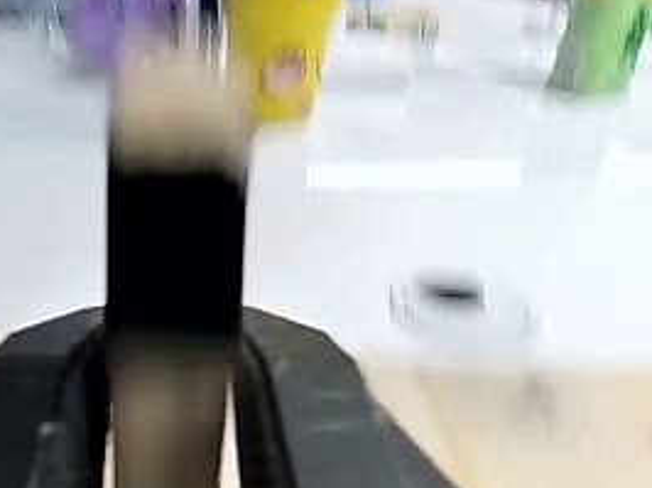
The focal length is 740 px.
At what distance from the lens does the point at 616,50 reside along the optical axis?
2.036ft

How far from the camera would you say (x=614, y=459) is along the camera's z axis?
0.666 ft

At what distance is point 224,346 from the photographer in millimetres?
80

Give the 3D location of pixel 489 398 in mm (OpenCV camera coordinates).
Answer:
(43, 42, 215)

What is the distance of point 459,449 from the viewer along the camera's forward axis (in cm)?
19.4

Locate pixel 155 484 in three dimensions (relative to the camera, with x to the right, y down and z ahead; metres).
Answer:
(-0.019, 0.027, 0.081)

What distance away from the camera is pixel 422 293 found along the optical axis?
30.3 cm

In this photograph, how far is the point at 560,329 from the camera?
0.30 meters

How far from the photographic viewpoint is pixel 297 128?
47.3 centimetres

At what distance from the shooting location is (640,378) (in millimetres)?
236

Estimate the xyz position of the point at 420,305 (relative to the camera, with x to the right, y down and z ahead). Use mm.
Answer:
(34, 24, 295)

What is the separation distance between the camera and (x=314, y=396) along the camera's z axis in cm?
7.4
